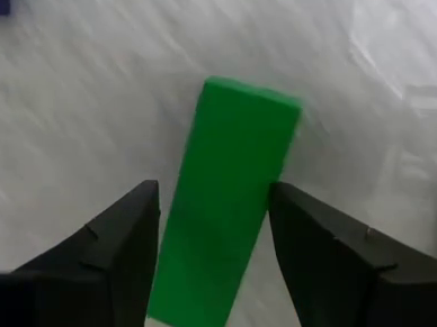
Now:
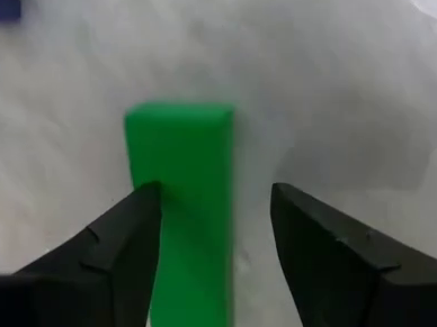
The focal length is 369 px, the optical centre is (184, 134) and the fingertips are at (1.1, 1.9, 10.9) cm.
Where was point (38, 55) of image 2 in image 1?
[27, 50]
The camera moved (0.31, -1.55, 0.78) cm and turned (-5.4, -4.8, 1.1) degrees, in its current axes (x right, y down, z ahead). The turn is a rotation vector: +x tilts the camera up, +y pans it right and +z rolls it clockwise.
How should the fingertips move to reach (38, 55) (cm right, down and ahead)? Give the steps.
In image 1: (27, 50)
Lens distortion: small
With the camera's turn undone = (27, 50) rotated by (5.4, 4.8, -1.1) degrees = (57, 19)
Shift in y = 19 - 55 = -36 px
Pixels from centre = 19 - 134 = -115 px
Depth = (focal length · move down - pixels from centre · move ahead) / shift = (369 · (-1.55) - (-115) · 0.78) / (-36) = (-571.95 - (-89.7)) / (-36) = -482.25 / (-36) = 13.4 cm
Right of the camera = (x - centre x) · depth / focal length = (38 - 184) · 13.4 / 369 = -5.3 cm
Down from the camera = (y - centre y) · depth / focal length = (55 - 134) · 13.4 / 369 = -2.9 cm
From the fingertips = (right, down, depth) - fingertips = (-5.3, -2.9, 13.4) - (1.1, 1.9, 10.9) = (-6.4, -4.8, 2.5) cm
Is that point where the fingertips would close? no
